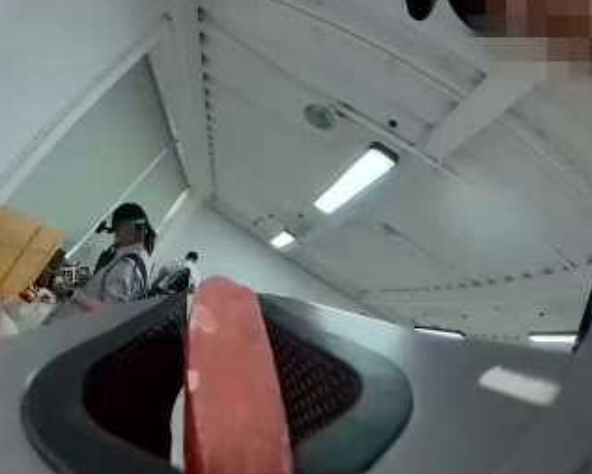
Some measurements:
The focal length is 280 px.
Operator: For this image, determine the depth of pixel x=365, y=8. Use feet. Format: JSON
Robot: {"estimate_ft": 3.8}
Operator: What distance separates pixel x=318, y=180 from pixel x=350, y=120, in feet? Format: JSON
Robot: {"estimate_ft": 3.1}
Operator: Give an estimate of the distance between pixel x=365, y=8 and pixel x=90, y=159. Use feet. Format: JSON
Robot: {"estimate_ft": 7.5}
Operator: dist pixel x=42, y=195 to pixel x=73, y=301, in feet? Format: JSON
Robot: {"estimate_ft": 4.2}
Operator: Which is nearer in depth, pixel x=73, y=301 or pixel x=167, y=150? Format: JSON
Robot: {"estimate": "pixel x=73, y=301"}
